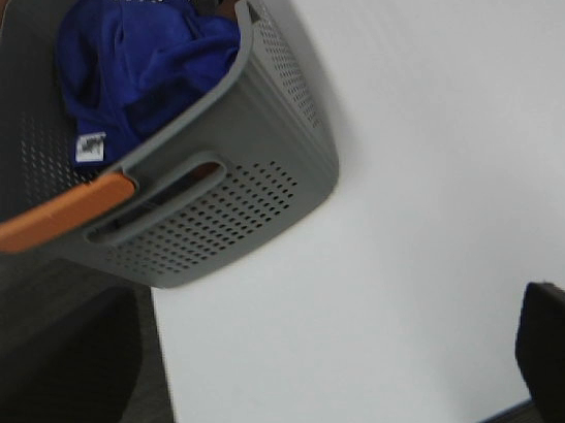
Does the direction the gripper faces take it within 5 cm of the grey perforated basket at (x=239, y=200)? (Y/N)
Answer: N
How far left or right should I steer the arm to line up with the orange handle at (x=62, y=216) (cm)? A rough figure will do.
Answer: It's 18 cm to the left.
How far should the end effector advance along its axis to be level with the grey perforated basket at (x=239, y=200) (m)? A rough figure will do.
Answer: 0.29 m along the approach axis.
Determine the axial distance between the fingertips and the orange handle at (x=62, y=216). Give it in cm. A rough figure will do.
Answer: Around 22 cm to go.
